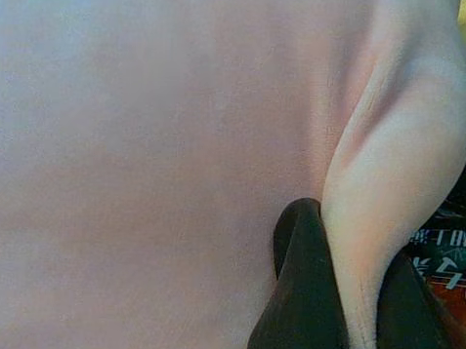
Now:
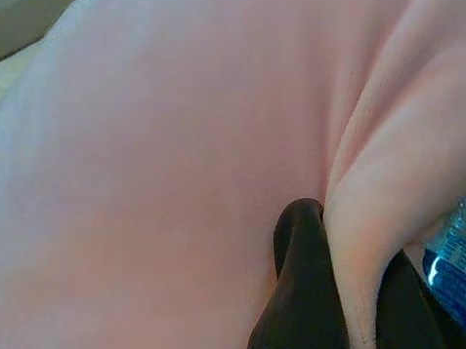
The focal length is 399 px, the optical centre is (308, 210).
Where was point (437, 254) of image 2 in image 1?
hidden
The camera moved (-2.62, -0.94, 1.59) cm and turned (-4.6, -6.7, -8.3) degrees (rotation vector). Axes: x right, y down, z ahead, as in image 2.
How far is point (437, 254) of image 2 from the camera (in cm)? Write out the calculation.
Same point in image 1: hidden, so can't triangulate
Depth by eye ≈ 14.6 cm
